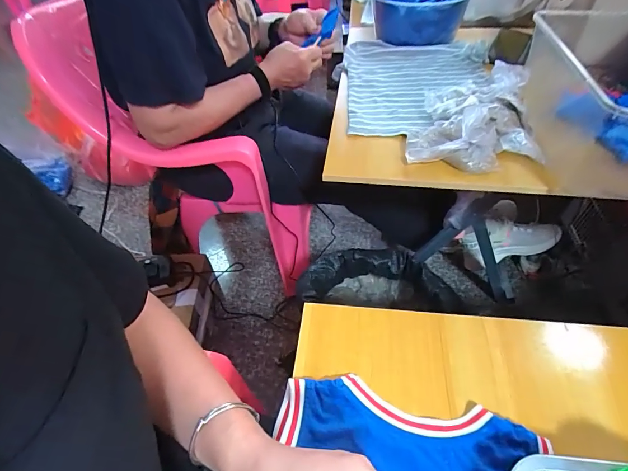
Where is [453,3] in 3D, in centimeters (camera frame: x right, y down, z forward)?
(33.7, -56.0, 86.9)

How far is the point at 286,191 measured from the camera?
0.828 meters

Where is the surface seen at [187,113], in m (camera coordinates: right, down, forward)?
(-0.247, -0.238, 0.703)

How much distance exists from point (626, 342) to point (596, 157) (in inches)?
12.21

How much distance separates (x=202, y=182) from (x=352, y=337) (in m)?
0.607

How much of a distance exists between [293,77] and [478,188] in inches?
16.63

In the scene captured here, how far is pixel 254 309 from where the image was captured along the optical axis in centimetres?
102.8

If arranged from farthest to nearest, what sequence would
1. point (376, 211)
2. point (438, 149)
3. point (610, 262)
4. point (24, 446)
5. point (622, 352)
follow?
point (610, 262)
point (376, 211)
point (438, 149)
point (622, 352)
point (24, 446)

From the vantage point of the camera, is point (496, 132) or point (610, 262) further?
point (610, 262)

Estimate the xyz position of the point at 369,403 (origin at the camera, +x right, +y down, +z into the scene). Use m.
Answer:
(0.055, 0.167, 0.357)

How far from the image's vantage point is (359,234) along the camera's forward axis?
1186 millimetres

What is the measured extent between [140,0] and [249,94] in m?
0.242

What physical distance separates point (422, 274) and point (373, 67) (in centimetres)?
47.7

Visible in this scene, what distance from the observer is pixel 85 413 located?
19.4 centimetres

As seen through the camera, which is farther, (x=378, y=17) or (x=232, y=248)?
(x=232, y=248)

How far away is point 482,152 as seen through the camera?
55.0 cm

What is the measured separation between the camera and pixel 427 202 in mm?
839

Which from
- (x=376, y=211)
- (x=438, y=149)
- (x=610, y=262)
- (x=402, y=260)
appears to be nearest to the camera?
(x=438, y=149)

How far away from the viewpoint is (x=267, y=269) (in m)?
1.116

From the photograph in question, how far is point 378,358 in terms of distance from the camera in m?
0.397

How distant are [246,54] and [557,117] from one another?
2.103 feet

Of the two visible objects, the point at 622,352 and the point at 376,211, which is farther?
the point at 376,211

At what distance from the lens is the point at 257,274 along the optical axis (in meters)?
1.113
